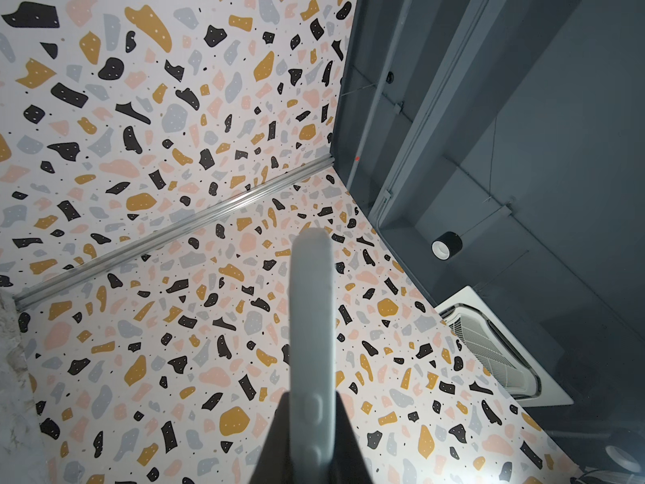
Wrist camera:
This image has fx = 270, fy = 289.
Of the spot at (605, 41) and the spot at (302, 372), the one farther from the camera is the spot at (605, 41).
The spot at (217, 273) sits 29.7 in from the camera.
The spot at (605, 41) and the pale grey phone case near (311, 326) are 106.3 in apart.
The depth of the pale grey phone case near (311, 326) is 2.5 in.
